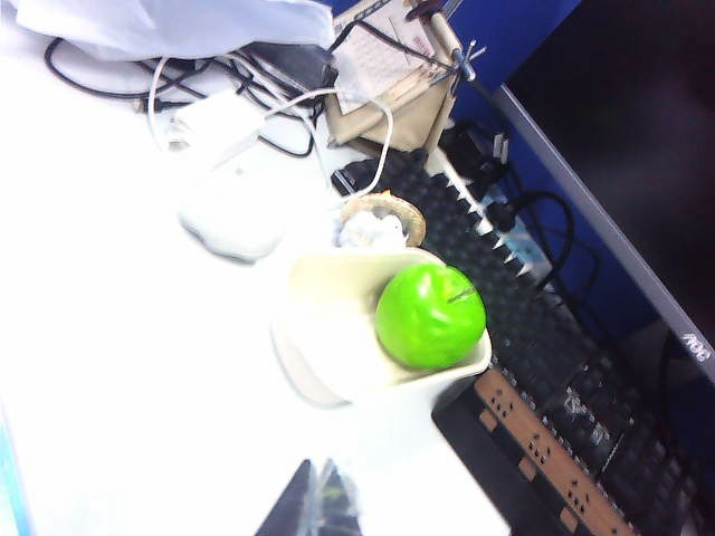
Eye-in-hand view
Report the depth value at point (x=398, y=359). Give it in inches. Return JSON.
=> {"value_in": 15.3}
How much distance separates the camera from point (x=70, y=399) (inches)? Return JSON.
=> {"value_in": 10.1}
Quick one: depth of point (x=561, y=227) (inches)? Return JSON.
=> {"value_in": 24.1}
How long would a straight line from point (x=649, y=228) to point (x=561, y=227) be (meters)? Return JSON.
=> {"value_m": 0.173}
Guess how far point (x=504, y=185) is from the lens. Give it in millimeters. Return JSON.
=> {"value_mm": 625}
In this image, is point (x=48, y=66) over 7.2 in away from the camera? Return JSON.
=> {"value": true}
